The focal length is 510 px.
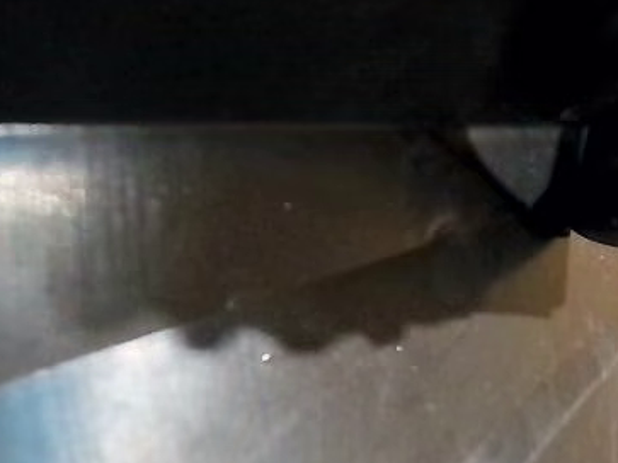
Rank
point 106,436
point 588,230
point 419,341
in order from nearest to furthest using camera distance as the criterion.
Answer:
point 106,436 → point 419,341 → point 588,230

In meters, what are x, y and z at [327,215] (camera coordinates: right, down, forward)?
(0.003, -0.002, 0.074)

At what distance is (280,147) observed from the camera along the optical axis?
0.242ft

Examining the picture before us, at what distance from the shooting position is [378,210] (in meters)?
0.081

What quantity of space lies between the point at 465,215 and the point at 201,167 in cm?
5.3

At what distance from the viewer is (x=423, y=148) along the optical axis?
9.7cm

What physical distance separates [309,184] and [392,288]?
2.0 centimetres

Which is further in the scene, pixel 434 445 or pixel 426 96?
pixel 426 96

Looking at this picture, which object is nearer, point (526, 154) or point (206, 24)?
point (206, 24)

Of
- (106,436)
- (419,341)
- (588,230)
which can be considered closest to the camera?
(106,436)

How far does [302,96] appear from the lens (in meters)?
0.074

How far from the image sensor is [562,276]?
0.110m

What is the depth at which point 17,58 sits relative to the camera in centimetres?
5.3

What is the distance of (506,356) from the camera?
0.293 feet

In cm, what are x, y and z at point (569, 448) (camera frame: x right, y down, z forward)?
(5.1, 4.2, 9.4)

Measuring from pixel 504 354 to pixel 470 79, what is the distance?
0.171 feet

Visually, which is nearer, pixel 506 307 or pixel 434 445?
pixel 434 445

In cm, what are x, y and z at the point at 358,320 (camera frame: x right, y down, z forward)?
(0.7, 1.2, 7.1)

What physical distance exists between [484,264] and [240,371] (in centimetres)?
5.5

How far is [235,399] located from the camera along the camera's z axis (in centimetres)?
6.0

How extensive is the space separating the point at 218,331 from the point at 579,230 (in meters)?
0.085

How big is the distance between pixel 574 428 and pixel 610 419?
1.5 centimetres

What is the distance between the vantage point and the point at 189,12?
5.4 cm
